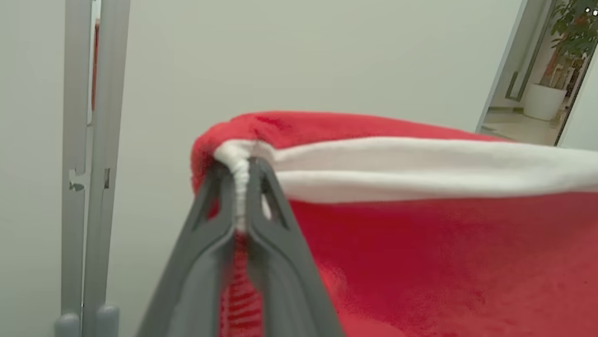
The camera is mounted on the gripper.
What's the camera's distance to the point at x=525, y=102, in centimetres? Roughly 415.7 cm
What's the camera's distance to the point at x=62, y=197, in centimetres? Roughly 54.4 cm
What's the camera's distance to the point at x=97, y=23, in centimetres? Roughly 48.1 cm
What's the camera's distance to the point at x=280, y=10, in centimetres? Roughly 63.9 cm
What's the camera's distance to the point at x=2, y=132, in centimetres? Roughly 46.1 cm
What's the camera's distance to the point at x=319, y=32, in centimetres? Roughly 70.4 cm
